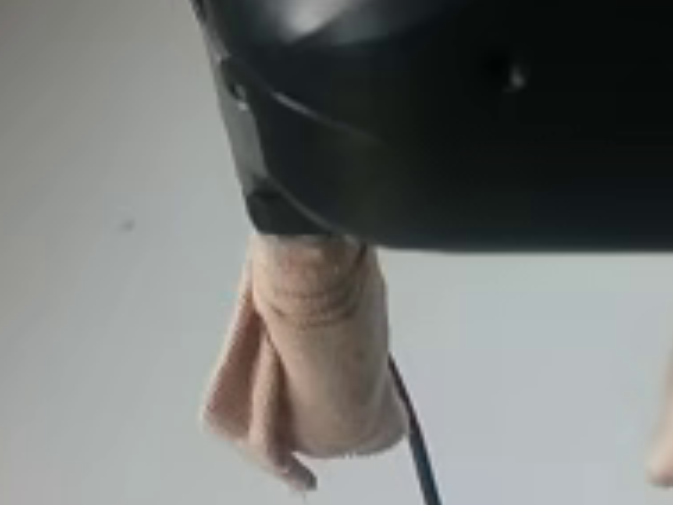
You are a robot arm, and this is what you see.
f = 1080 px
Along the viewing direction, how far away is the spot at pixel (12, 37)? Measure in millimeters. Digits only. 1687
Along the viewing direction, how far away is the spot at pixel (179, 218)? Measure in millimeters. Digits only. 1385
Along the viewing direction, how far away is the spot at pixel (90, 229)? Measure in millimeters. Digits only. 1418
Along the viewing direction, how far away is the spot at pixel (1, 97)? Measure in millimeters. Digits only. 1614
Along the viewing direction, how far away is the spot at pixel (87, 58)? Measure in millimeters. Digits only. 1614
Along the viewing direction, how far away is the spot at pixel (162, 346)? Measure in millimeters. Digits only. 1277
